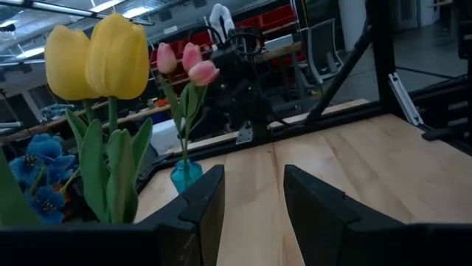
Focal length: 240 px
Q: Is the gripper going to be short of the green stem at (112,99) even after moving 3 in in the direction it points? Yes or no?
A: no
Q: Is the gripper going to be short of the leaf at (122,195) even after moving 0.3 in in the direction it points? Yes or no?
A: yes
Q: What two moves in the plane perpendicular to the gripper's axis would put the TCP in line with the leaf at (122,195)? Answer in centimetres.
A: 7.7 left and 2.4 down
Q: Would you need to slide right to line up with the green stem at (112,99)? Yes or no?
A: no
